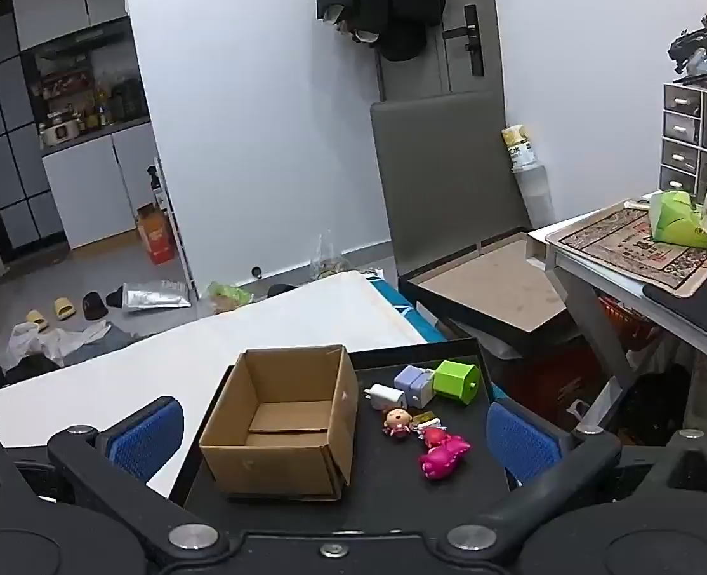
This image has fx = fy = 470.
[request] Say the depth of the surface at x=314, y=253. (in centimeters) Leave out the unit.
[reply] 208.2
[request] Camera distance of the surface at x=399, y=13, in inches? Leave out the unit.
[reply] 53.1
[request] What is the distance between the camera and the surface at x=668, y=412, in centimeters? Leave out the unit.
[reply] 78.8
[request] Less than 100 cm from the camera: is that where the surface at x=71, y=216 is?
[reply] No
